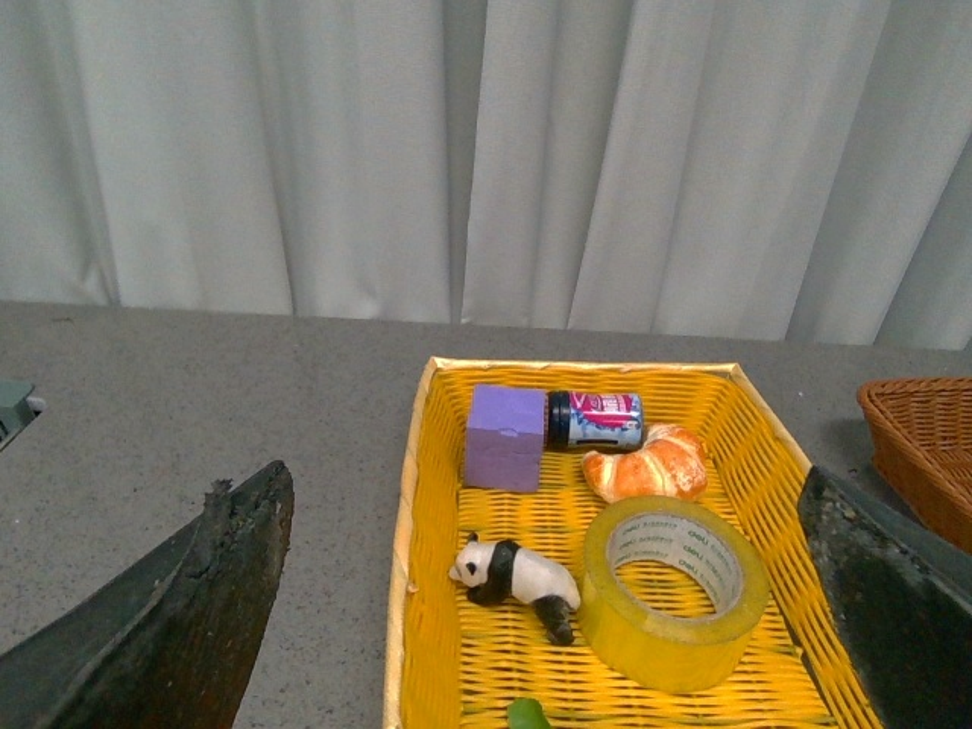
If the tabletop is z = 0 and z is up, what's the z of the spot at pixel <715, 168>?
Around 0.191m
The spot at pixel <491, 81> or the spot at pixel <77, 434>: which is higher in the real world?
The spot at pixel <491, 81>
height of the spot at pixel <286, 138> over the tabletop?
Around 0.193m
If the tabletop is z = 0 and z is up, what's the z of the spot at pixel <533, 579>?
Around 0.045m
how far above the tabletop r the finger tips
Around 0.275m
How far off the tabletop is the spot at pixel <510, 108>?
Around 0.242m
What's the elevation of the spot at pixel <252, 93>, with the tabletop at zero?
Around 0.237m
